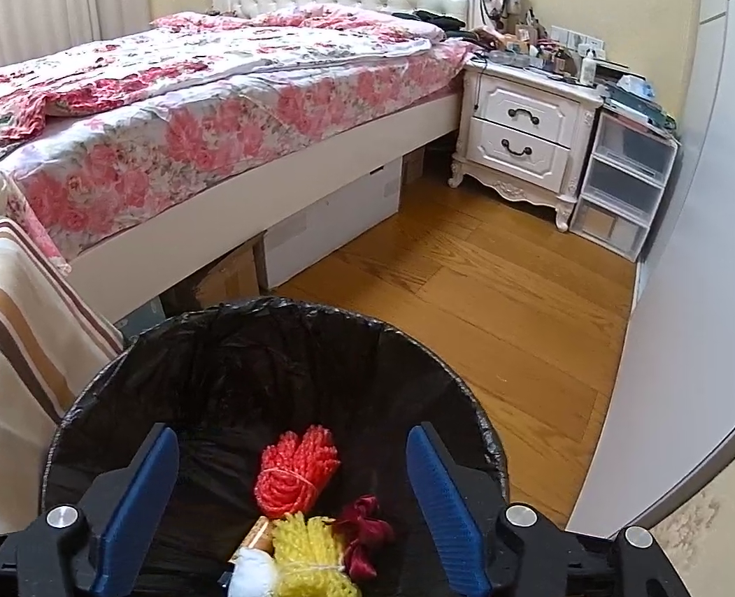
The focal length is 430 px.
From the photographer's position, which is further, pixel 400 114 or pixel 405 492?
pixel 400 114

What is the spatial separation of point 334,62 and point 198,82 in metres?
0.389

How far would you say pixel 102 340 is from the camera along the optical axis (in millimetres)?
379

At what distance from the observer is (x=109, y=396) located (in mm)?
241

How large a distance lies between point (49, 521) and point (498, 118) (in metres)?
1.699

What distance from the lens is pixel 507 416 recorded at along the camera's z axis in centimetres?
91.4

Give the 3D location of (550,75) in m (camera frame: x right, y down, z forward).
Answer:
(0.730, -0.842, 1.387)

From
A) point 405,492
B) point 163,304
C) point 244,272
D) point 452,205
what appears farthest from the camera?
point 452,205

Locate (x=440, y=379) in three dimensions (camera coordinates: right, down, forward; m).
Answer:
(0.048, 0.052, 0.274)

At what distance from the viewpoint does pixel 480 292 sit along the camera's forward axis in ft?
4.099

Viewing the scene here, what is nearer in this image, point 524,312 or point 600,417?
point 600,417

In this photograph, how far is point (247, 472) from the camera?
12.37 inches

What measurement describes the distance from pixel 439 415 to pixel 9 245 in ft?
1.149

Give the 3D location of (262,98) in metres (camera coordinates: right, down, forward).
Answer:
(-0.196, -0.407, 0.785)

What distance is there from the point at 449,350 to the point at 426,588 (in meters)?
0.880

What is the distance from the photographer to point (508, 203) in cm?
170.4

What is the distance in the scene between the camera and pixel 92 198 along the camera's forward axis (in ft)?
1.869

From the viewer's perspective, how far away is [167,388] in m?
0.284

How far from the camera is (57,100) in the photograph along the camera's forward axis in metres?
0.491

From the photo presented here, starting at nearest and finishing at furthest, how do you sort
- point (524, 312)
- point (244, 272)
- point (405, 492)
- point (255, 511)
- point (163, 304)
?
1. point (405, 492)
2. point (255, 511)
3. point (163, 304)
4. point (244, 272)
5. point (524, 312)

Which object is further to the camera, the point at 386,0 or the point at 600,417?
the point at 386,0

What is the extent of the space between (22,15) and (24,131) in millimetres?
2396

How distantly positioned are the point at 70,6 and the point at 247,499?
10.182 ft
